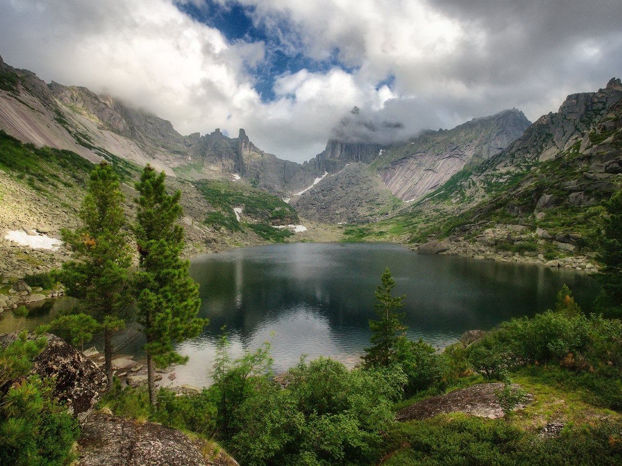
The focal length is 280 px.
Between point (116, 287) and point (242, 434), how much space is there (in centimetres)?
1421

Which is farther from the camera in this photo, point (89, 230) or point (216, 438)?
point (89, 230)

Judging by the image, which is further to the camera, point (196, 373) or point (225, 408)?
point (196, 373)

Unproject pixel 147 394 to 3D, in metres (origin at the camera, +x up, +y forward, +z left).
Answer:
(-10.65, 18.96, 10.60)

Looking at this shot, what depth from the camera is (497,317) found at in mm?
45658

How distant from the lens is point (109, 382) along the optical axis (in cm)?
1757

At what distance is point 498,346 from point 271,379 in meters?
19.5

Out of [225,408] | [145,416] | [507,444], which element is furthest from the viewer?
[225,408]

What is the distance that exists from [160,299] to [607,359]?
25729 mm

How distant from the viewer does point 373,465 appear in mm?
11209

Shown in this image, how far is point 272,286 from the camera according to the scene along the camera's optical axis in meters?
74.4

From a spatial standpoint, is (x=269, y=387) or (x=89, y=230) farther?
(x=89, y=230)

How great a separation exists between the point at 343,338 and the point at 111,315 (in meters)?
29.2

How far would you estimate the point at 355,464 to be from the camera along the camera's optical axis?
11318 mm

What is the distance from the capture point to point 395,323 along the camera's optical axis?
2722cm

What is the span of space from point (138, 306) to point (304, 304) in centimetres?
4057

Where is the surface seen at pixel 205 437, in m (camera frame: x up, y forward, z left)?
(-9.10, 12.70, 4.61)

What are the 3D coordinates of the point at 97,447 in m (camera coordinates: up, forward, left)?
(-6.20, 8.39, 6.09)

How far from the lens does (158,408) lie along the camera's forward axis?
18.2 m

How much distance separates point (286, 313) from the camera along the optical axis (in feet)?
171

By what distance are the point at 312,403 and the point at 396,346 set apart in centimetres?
1337

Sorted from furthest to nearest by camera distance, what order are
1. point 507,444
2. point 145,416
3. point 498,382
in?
1. point 498,382
2. point 145,416
3. point 507,444

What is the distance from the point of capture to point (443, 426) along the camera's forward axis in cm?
1101
